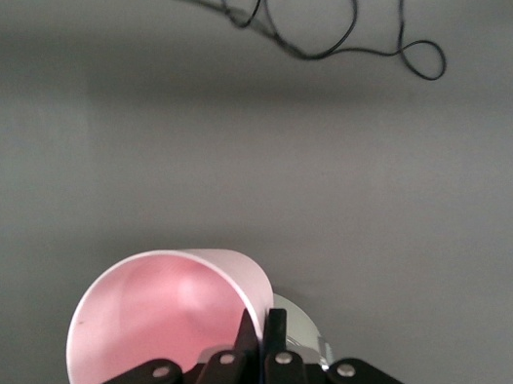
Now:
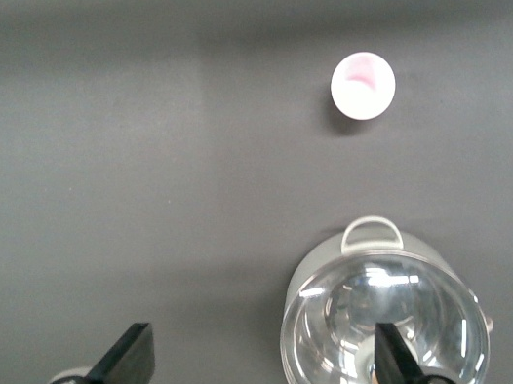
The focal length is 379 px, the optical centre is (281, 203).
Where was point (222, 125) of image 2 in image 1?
[108, 174]
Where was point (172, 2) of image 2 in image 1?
[61, 43]
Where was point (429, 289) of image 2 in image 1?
hidden
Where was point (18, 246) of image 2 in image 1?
out of view
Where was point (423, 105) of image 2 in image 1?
[306, 175]
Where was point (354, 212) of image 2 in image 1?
hidden
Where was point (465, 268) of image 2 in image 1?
[334, 327]
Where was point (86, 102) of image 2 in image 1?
out of view
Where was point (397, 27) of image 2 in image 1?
[286, 100]
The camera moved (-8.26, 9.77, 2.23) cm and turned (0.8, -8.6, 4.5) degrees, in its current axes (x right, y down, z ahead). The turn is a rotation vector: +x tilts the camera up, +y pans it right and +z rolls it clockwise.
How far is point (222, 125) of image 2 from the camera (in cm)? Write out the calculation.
Match in image 1: (108, 174)
Lens distortion: small
Without the rotation = (108, 174) rotated by (-0.8, 8.6, -4.5) degrees = (171, 192)
Shift in y = 192 - 125 = 67 px
Pixels from centre = 192 - 203 = -11 px
Depth = (focal length · move down - pixels from centre · move ahead) / shift = (379 · 9.77 - (-11) · 2.23) / 67 = (3702.83 - (-24.53)) / 67 = 3727.36 / 67 = 55.6 cm
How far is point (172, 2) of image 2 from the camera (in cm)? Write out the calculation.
Match in image 1: (61, 43)
Lens distortion: small
Without the rotation = (61, 43) rotated by (-0.8, 8.6, -4.5) degrees = (122, 75)
Shift in y = 75 - 2 = 73 px
Pixels from centre = 75 - 203 = -128 px
Depth = (focal length · move down - pixels from centre · move ahead) / shift = (379 · 9.77 - (-128) · 2.23) / 73 = (3702.83 - (-285.44)) / 73 = 3988.27 / 73 = 54.6 cm
